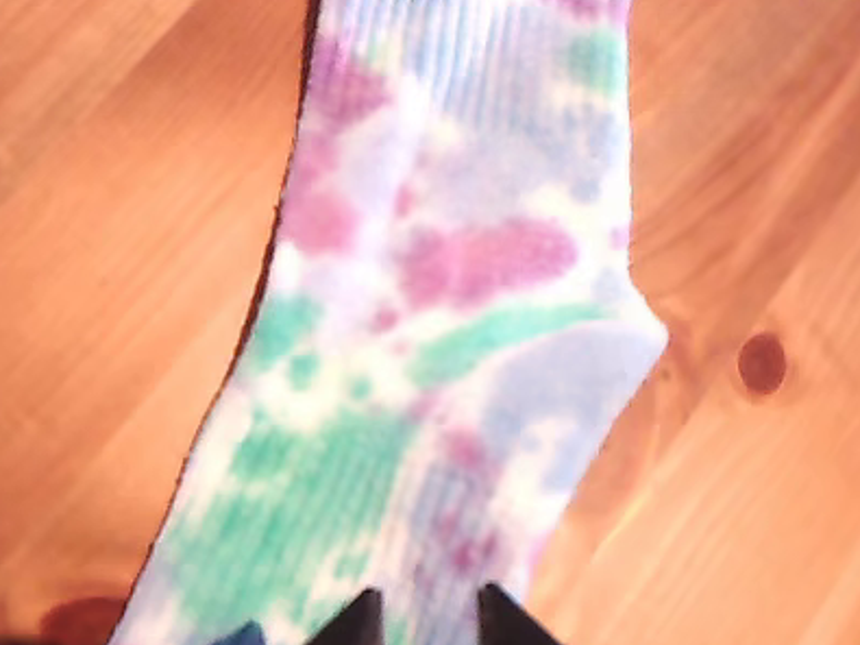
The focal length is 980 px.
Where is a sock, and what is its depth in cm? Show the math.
Location: (456, 336)
Edges: (262, 310), (610, 422)
Size in pixels = √((610 − 262)² + (422 − 310)²) = 366 px
Actual size ≈ 7.1 cm
Distance = focal length × actual size / size in pixels = 980 × 7.1 / 366 = 19.0 cm
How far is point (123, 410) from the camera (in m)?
0.196
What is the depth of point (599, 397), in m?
0.185
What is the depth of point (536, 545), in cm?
17.3
